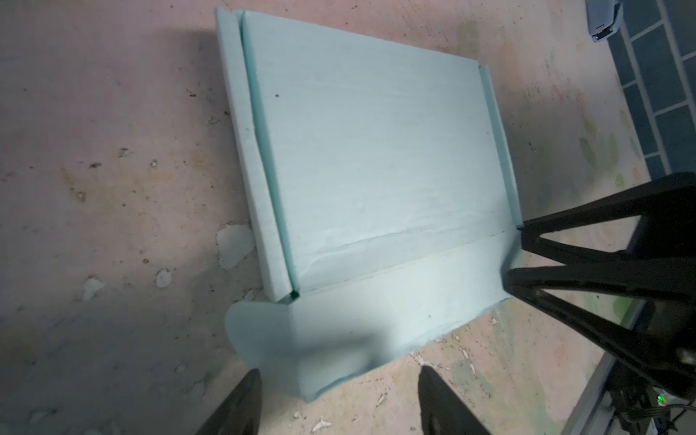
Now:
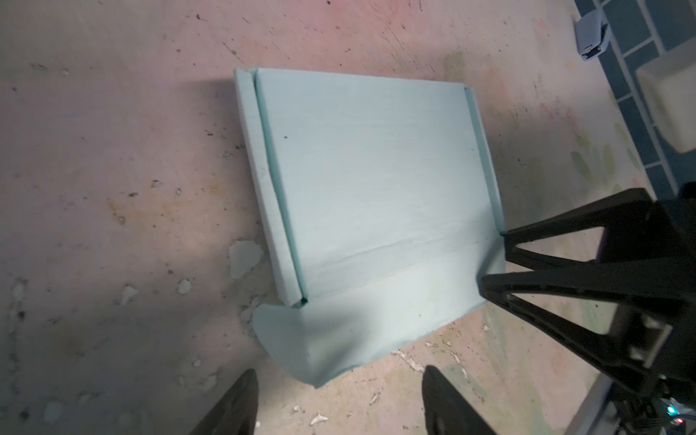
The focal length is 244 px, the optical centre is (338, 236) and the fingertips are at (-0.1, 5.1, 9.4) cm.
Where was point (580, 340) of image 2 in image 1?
[617, 340]
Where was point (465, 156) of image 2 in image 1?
[479, 139]
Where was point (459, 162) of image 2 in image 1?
[473, 145]
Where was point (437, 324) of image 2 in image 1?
[449, 326]
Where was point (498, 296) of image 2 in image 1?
[525, 292]
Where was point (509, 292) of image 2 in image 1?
[539, 288]
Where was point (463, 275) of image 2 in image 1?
[480, 271]
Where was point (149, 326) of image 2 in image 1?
[120, 326]
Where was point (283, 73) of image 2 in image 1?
[276, 21]
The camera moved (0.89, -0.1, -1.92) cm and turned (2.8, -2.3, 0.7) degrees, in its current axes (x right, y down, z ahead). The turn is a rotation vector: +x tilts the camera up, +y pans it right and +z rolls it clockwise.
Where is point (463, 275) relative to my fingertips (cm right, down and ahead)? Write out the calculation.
In image 1: (480, 271)
Lens distortion: small
With the camera's turn undone = (480, 271) rotated by (-2.8, 2.3, -0.7) degrees = (495, 282)
Parallax in x = 495 - 463 = 32 px
Pixels from centre = 495 - 338 = 157 px
Depth = (focal length × move right - pixels from centre × move ahead) / parallax = (244 × 0.89 - 157 × (-1.92)) / 32 = (217.16 - (-301.44)) / 32 = 518.6 / 32 = 16.2 cm
Right of the camera ≈ 8.3 cm
Down from the camera ≈ 2.4 cm
From the fingertips = (right, down, depth) - fingertips = (8.3, 2.4, 16.2) - (-0.1, 5.1, 9.4) = (8.4, -2.7, 6.8) cm
Between the fingers? no
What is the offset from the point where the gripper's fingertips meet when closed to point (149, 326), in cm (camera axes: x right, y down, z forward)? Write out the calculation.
In image 1: (120, 326)
Lens distortion: small
With the camera's turn undone = (120, 326) rotated by (-2.8, 2.3, -0.7) degrees = (134, 339)
Parallax in x = 134 - 149 = -15 px
Pixels from centre = 134 - 338 = -204 px
Depth = (focal length × move right - pixels from centre × move ahead) / parallax = (244 × 0.89 - (-204) × (-1.92)) / (-15) = (217.16 - 391.68) / (-15) = -174.52 / (-15) = 11.6 cm
Right of the camera ≈ -9.0 cm
Down from the camera ≈ 3.9 cm
From the fingertips = (right, down, depth) - fingertips = (-9.0, 3.9, 11.6) - (-0.1, 5.1, 9.4) = (-8.9, -1.2, 2.2) cm
Between the fingers? no
